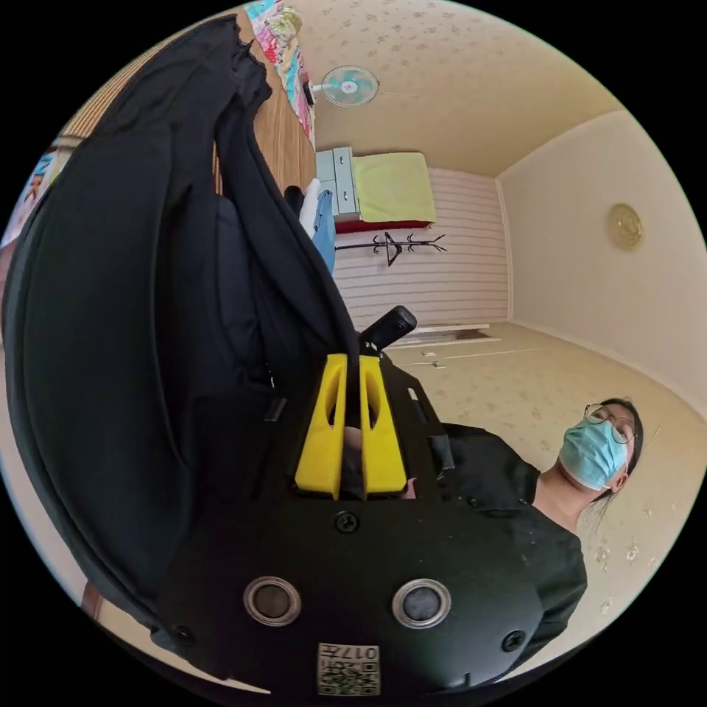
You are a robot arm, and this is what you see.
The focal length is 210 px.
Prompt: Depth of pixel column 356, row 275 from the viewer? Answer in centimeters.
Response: 261.0 centimeters

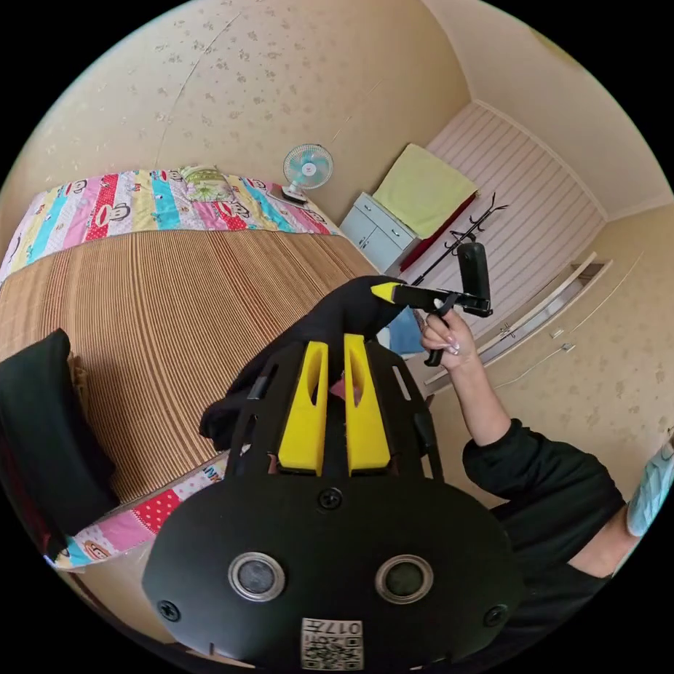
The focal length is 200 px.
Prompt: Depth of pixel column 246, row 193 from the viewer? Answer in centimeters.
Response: 110.4 centimeters

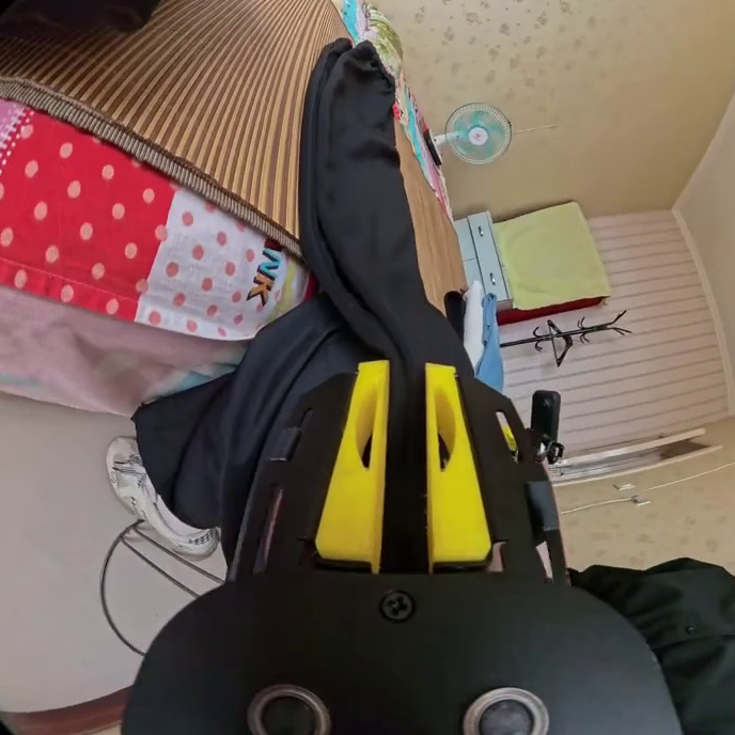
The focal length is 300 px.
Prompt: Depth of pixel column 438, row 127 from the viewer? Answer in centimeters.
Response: 157.8 centimeters

